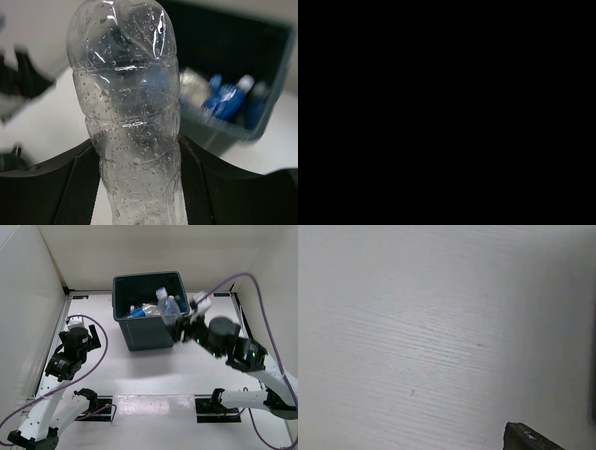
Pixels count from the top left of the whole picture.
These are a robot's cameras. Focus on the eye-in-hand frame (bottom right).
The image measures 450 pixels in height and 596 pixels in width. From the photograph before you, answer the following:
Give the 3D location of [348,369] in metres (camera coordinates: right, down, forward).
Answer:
(-0.089, 0.029, 0.395)

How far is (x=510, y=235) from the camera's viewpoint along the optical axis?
0.445 m

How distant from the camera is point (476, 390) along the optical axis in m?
0.401

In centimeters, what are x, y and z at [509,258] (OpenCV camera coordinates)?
(5.7, -7.3, 43.8)

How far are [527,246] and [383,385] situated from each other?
0.189 meters

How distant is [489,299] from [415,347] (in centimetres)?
8.2

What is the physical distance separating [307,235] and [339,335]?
104 millimetres

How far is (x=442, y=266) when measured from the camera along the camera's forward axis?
1.411 feet

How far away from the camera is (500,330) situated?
1.373 ft

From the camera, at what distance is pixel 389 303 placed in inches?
16.36

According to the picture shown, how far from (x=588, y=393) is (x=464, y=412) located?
11.2cm

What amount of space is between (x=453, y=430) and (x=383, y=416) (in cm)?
6.2

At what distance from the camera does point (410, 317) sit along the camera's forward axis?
0.414 meters

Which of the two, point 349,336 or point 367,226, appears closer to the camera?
point 349,336

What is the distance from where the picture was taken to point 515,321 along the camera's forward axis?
0.422 meters

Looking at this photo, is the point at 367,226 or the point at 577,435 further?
the point at 367,226

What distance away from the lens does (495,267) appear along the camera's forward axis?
43.5cm

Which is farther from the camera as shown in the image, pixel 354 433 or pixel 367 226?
pixel 367 226

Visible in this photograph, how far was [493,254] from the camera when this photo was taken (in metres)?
0.438

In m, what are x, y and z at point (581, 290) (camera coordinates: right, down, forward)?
(0.123, -0.042, 0.436)

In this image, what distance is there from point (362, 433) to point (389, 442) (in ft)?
0.083
